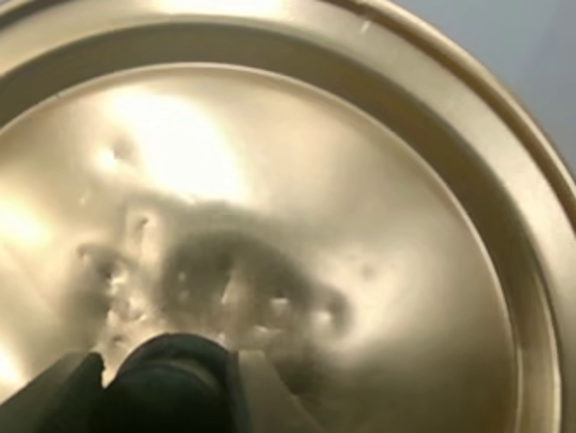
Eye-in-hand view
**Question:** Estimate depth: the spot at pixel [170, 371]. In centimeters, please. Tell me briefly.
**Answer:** That's 11.3 cm.

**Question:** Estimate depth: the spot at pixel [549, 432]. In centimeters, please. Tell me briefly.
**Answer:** That's 13.6 cm.

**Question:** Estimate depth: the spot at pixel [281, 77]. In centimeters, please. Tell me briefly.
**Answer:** That's 14.3 cm.

